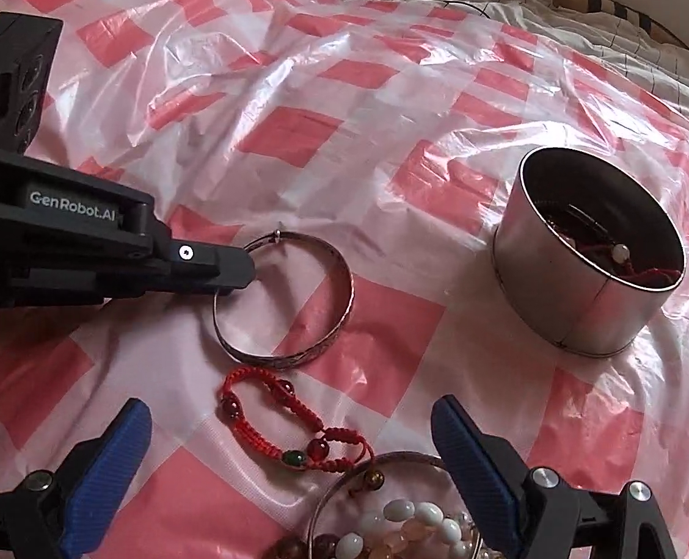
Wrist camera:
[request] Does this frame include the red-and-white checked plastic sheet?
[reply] yes
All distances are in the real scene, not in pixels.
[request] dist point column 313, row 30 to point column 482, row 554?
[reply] 464 millimeters
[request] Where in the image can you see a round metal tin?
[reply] column 588, row 283
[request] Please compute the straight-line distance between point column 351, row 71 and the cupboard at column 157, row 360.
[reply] I can't tell, because I don't see any cupboard.
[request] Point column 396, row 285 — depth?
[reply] 170 millimeters
